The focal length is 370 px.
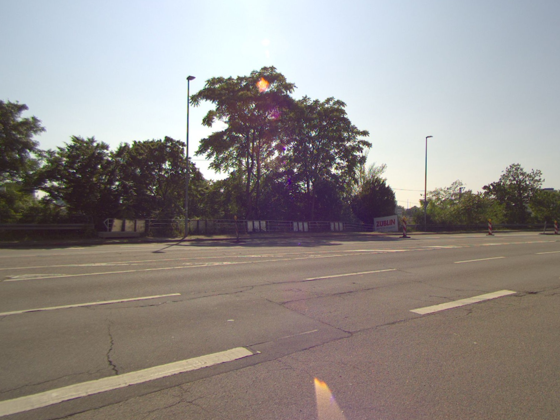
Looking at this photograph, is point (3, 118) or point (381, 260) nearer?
point (381, 260)

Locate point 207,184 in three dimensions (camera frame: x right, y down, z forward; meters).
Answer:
(-7.29, -2.43, 37.38)

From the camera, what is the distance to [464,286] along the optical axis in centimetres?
737

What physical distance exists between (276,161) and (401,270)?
30.9 metres

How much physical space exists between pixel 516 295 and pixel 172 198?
26523mm

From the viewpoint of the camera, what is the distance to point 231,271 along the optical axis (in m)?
8.65

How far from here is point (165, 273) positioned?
8344 millimetres

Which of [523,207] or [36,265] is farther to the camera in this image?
[523,207]

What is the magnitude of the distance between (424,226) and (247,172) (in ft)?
69.8

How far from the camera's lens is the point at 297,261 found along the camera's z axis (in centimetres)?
1035

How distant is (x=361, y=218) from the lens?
41.4m

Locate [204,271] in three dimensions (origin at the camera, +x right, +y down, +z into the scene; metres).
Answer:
(-1.78, 1.40, 8.71)

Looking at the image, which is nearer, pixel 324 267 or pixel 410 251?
pixel 324 267

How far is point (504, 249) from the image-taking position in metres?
15.0

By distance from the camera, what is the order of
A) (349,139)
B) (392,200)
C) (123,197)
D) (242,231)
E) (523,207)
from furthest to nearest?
(523,207) > (392,200) > (349,139) > (242,231) > (123,197)

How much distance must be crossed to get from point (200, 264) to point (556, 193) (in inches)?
3117

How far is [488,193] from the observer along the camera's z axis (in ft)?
190

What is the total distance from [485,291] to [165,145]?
2550 cm

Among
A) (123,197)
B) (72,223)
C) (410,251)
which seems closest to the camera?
(410,251)

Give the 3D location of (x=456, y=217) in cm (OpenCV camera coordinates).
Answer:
(2159, 84, 4393)

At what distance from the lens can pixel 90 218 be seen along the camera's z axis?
2217 cm

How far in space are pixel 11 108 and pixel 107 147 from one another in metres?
4.93

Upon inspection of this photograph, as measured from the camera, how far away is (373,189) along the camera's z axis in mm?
41811
